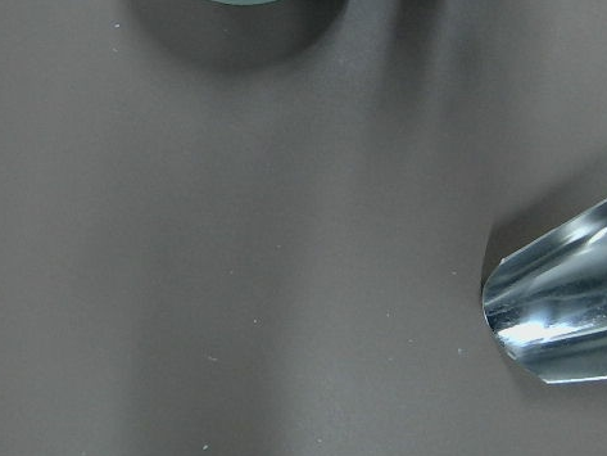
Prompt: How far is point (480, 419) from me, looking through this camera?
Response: About 13.3 in.

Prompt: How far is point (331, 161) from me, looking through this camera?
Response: About 13.3 in.

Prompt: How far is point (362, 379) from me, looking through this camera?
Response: About 13.3 in.

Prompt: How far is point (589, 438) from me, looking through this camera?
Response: About 13.3 in.

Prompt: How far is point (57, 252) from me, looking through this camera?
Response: About 13.4 in.

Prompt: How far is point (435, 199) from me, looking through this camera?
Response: About 13.3 in.

